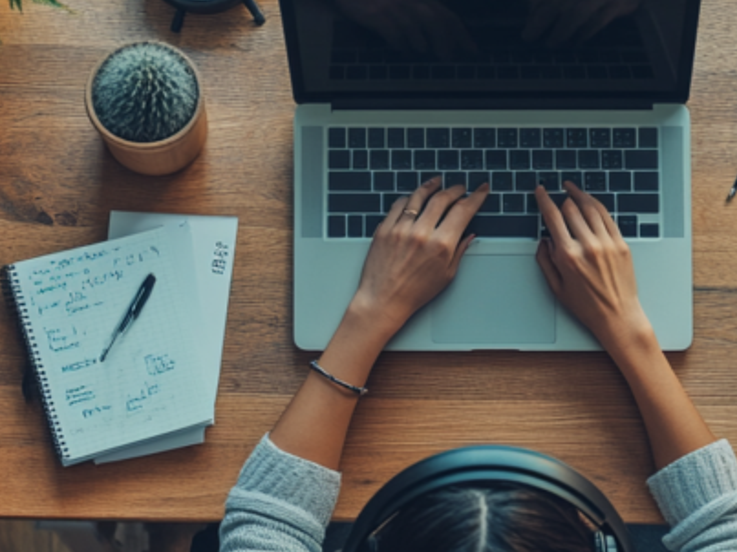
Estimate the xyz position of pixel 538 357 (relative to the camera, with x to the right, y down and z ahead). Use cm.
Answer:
(18, 8, 118)

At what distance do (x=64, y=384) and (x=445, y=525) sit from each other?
0.50 metres

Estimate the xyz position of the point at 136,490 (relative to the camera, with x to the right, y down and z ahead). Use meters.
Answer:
(-0.23, 0.21, 1.20)

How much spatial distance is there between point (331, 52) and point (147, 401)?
396mm

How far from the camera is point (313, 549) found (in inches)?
44.9

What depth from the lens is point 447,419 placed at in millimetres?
1176

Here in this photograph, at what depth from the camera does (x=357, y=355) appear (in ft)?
3.78

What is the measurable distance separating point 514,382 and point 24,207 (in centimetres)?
54

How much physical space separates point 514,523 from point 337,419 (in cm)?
33

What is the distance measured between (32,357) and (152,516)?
20cm

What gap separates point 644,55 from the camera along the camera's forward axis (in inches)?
43.2

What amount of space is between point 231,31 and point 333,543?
58cm

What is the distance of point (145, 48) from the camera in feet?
3.77

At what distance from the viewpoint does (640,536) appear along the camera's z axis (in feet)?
4.32

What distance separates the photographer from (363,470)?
3.86ft

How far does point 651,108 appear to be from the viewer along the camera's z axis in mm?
1165

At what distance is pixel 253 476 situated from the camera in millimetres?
1135

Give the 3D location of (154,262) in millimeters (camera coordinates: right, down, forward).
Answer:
(-217, -16, 1212)
